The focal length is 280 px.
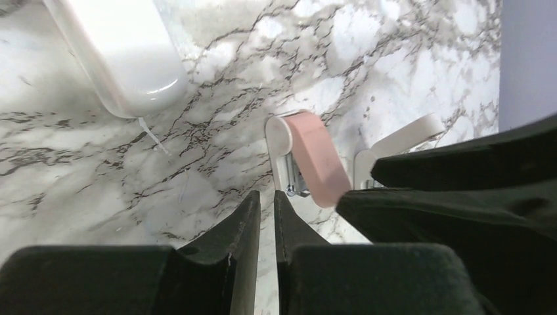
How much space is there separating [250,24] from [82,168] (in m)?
0.12

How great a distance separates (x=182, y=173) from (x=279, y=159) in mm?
64

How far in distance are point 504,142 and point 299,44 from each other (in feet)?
0.46

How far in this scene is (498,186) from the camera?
5.02 inches

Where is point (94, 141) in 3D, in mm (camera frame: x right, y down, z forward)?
(-89, -9, 135)

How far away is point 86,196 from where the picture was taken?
0.14m

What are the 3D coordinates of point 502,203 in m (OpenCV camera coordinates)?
(0.071, 0.014, 0.090)

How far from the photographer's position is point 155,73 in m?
0.10

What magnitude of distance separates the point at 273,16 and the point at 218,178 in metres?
0.11

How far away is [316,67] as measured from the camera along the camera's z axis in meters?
0.22

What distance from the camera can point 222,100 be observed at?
0.567 feet

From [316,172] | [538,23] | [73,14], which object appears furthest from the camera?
[538,23]

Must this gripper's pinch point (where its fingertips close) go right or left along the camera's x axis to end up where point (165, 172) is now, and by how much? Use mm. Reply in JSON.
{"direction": "left", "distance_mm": 57}

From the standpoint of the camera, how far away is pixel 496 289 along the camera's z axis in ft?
0.34

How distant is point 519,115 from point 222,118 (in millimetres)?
580

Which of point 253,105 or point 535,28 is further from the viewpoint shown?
point 535,28

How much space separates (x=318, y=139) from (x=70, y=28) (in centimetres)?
12.8

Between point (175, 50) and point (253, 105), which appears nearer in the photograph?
point (175, 50)

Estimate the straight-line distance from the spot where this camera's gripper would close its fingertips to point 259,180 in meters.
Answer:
0.05

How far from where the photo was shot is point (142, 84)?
10.1 centimetres

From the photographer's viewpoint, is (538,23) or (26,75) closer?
(26,75)

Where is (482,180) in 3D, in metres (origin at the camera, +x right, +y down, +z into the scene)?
(0.093, 0.009, 0.130)

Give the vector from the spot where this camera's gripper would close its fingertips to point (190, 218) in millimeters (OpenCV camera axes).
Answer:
(-47, 16, 20)

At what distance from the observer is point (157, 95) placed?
0.10m

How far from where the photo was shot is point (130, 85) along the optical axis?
0.323ft

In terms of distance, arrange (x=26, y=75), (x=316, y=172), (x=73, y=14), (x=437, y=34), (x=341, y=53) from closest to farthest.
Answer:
(x=73, y=14) → (x=26, y=75) → (x=316, y=172) → (x=341, y=53) → (x=437, y=34)

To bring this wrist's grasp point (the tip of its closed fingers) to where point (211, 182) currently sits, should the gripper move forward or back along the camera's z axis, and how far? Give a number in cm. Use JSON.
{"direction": "forward", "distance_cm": 2.6}
